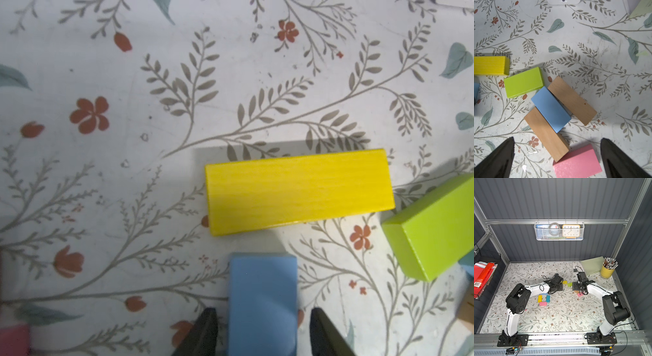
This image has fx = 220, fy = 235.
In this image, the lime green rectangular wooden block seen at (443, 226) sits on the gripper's right.
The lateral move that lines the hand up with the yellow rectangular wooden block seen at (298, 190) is 1.7cm right.
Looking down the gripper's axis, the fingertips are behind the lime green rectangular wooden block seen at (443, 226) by 3.0cm.
